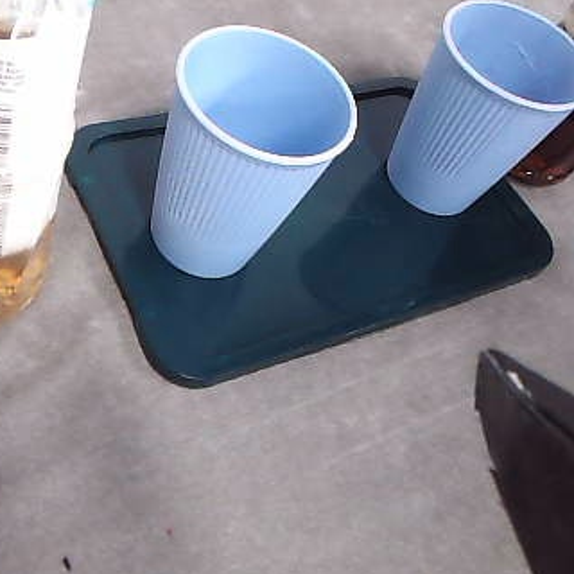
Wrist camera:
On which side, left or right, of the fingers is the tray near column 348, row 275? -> Right
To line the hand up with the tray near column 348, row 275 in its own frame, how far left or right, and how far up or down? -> Right 7.0 cm, down 12.9 cm
